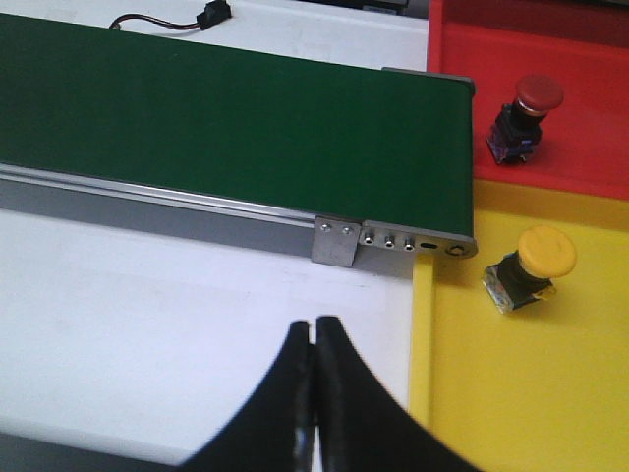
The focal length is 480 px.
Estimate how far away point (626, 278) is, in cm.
39.9
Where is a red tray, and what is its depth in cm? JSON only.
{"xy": [492, 41], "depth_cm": 53.9}
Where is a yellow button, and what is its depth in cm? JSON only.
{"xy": [546, 251], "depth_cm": 32.5}
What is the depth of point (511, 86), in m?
0.506
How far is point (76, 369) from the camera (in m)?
0.346
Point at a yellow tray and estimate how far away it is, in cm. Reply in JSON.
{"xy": [523, 390], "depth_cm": 34.9}
